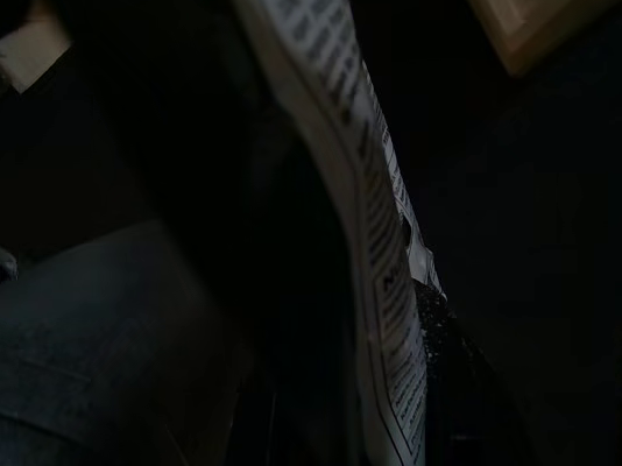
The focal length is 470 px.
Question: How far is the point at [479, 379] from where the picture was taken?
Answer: Around 69mm.

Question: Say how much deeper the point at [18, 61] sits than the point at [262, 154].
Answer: Around 556mm.

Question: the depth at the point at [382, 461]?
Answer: Around 65mm.

